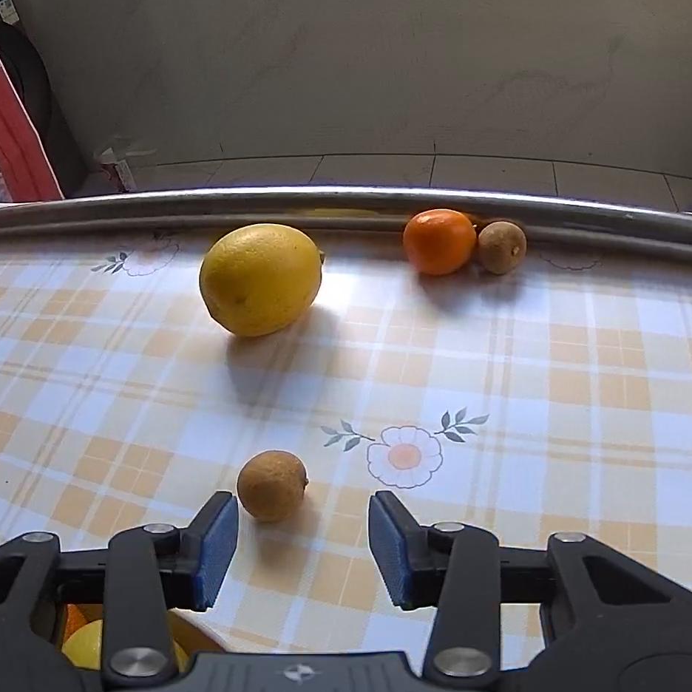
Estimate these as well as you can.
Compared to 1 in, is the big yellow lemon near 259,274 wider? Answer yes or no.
Yes
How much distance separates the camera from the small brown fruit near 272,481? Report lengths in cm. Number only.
20.5
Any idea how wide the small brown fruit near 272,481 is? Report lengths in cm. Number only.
2.7
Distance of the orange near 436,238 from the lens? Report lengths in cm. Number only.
27.4
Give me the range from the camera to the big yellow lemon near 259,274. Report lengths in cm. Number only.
25.3
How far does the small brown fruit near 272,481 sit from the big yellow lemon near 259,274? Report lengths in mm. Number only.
99
